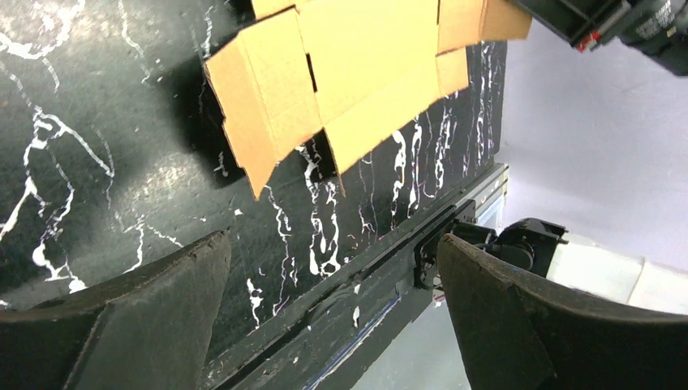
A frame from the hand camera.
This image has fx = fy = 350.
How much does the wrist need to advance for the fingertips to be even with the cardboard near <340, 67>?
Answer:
181 millimeters.
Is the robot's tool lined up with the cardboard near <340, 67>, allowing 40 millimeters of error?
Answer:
Yes.
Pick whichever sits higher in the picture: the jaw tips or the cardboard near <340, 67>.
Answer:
The cardboard near <340, 67>.
